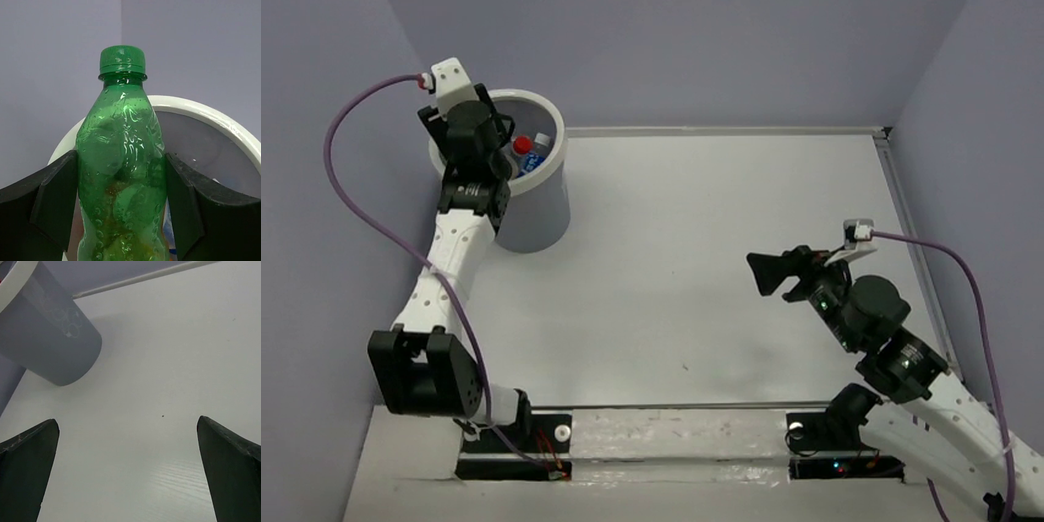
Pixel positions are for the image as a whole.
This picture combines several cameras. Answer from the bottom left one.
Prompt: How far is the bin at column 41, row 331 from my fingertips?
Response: roughly 44.3 cm

